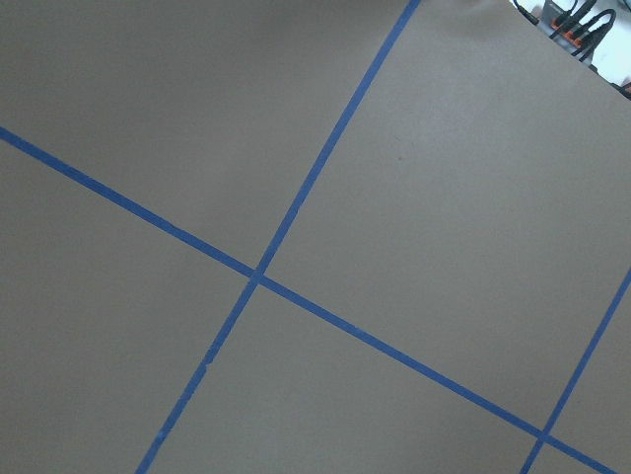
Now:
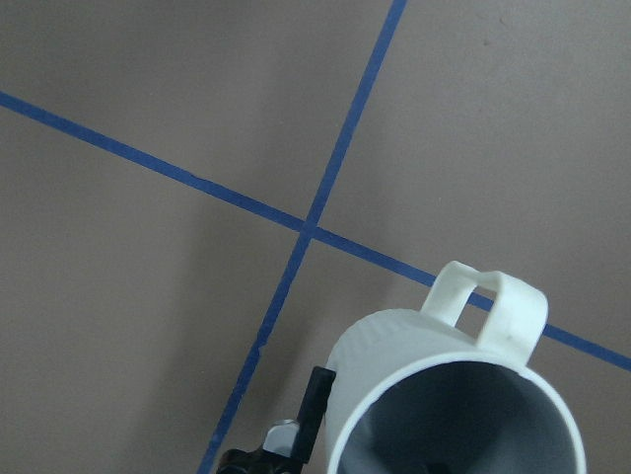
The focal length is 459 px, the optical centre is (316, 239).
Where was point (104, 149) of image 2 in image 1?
[101, 196]
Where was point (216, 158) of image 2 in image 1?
[192, 214]
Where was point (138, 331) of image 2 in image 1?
[109, 343]
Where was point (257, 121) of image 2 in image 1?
[228, 191]
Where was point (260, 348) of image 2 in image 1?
[207, 365]
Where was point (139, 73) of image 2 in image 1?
[139, 141]
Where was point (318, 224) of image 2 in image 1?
[265, 274]
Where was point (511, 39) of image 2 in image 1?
[418, 158]
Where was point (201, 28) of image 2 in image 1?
[194, 114]
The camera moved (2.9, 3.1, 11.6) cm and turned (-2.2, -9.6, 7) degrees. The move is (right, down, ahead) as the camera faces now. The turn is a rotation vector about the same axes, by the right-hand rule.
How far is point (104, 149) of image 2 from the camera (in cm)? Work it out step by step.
Same point in image 1: (101, 196)
Lens distortion: small
Corrected for the turn = (101, 196) rotated by (2.2, 9.6, -7) degrees = (184, 202)
Parallax in x = 184 - 104 = 80 px
Pixels from centre = 184 - 316 = -132 px
Depth = (focal length * move right - pixels from centre * move ahead) / parallax = (459 * 2.9 - (-132) * 11.6) / 80 = (1331.1 - (-1531.2)) / 80 = 2862.3 / 80 = 35.8 cm
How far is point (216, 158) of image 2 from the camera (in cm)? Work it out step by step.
Same point in image 1: (192, 214)
Lens distortion: small
Corrected for the turn = (192, 214) rotated by (2.2, 9.6, -7) degrees = (268, 208)
Parallax in x = 268 - 216 = 52 px
Pixels from centre = 268 - 316 = -48 px
Depth = (focal length * move right - pixels from centre * move ahead) / parallax = (459 * 2.9 - (-48) * 11.6) / 52 = (1331.1 - (-556.8)) / 52 = 1887.9 / 52 = 36.3 cm
